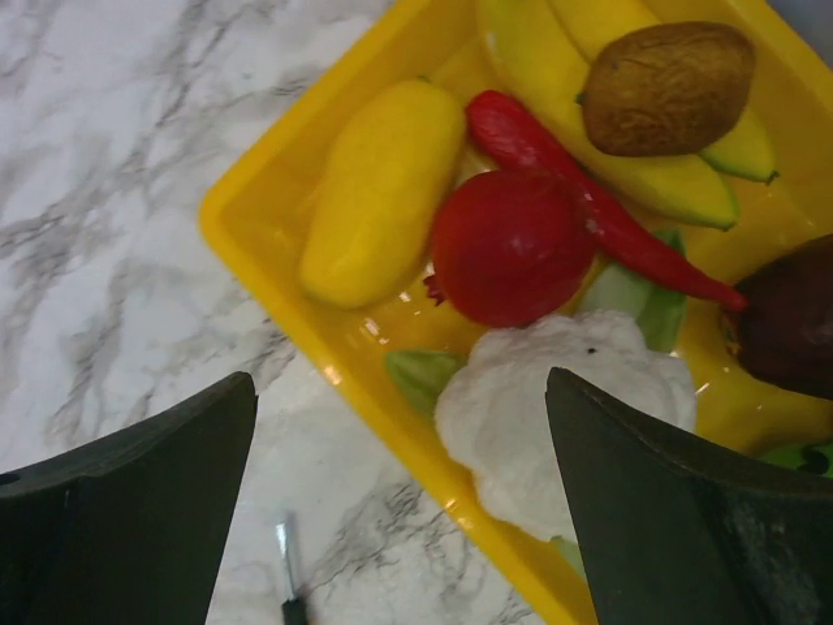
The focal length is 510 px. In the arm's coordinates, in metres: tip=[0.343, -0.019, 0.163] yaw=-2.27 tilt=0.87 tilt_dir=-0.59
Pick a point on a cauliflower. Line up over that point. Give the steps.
Cauliflower: at (492, 423)
Spot straight below the gripper: (438, 350)
Error right in the picture ≈ 0.027 m
Error up in the picture ≈ -0.028 m
Picture right, in the arm's axes = (cos(yaw), sin(yaw)) = (cos(-2.27), sin(-2.27)) = (-0.644, -0.765)
Picture up, in the arm's axes = (-sin(yaw), cos(yaw)) = (0.765, -0.644)
Move = error right * picture right + error up * picture up = 0.027 * (-0.644, -0.765) + (-0.028) * (0.765, -0.644) = (-0.039, -0.003) m
New position = tip + move = (0.343, -0.019) + (-0.039, -0.003) = (0.304, -0.022) m
Length of the move = sqrt((-0.039)^2 + (-0.003)^2) = 0.039 m
Lined up to begin with (within 0.02 m)? 0.039 >= 0.02, so no
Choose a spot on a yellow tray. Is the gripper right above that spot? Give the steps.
Yellow tray: at (255, 211)
Spot straight below the gripper: (438, 350)
Error right in the picture ≈ -0.088 m
Error up in the picture ≈ 0.071 m
Picture right, in the arm's axes = (cos(yaw), sin(yaw)) = (cos(-2.27), sin(-2.27)) = (-0.644, -0.765)
Picture up, in the arm's axes = (-sin(yaw), cos(yaw)) = (0.765, -0.644)
Move = error right * picture right + error up * picture up = -0.088 * (-0.644, -0.765) + 0.071 * (0.765, -0.644) = (0.111, 0.022) m
New position = tip + move = (0.343, -0.019) + (0.111, 0.022) = (0.454, 0.003) m
Length of the move = sqrt(0.111^2 + 0.022^2) = 0.113 m
Lined up (within 0.02 m)? 0.113 >= 0.02, so no
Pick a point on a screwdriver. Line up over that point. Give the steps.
Screwdriver: at (284, 534)
Spot straight below the gripper: (438, 350)
Error right in the picture ≈ -0.097 m
Error up in the picture ≈ -0.114 m
Picture right, in the arm's axes = (cos(yaw), sin(yaw)) = (cos(-2.27), sin(-2.27)) = (-0.644, -0.765)
Picture up, in the arm's axes = (-sin(yaw), cos(yaw)) = (0.765, -0.644)
Move = error right * picture right + error up * picture up = -0.097 * (-0.644, -0.765) + (-0.114) * (0.765, -0.644) = (-0.025, 0.148) m
New position = tip + move = (0.343, -0.019) + (-0.025, 0.148) = (0.318, 0.129) m
Length of the move = sqrt((-0.025)^2 + 0.148^2) = 0.150 m
Lined up to begin with (within 0.02 m)? 0.150 >= 0.02, so no
